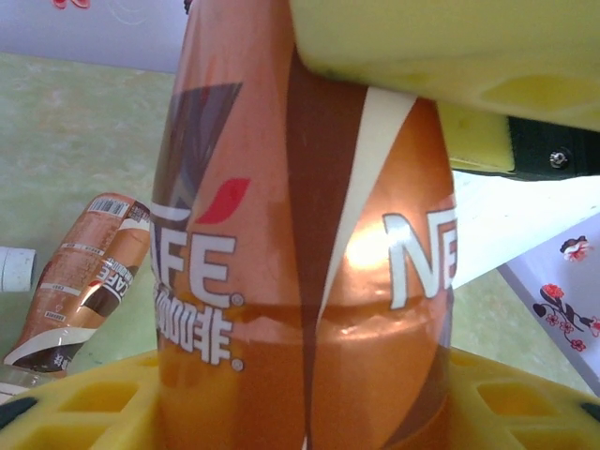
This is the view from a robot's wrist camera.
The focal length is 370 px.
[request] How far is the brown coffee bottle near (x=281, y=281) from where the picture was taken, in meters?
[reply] Roughly 0.051 meters from the viewpoint.
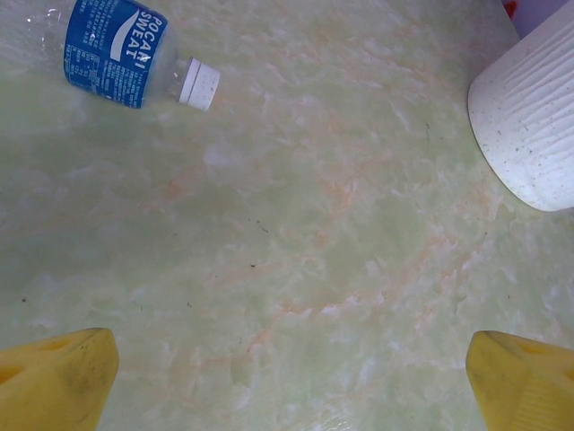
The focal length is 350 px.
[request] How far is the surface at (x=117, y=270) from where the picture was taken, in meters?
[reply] Roughly 0.218 meters from the viewpoint.
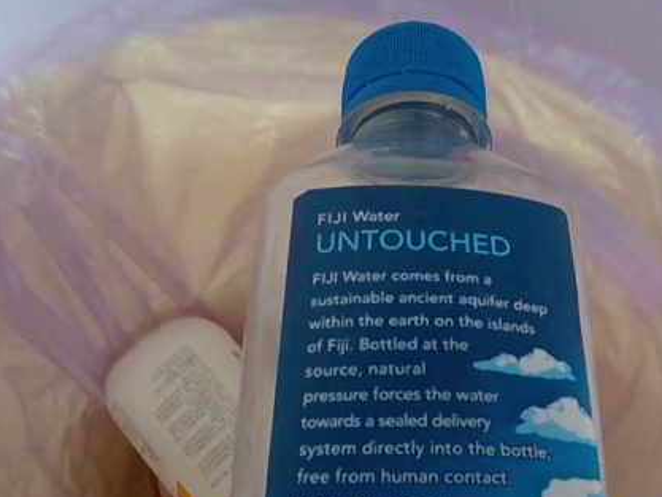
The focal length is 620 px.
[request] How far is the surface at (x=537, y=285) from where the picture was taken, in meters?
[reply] Roughly 0.076 meters from the viewpoint.
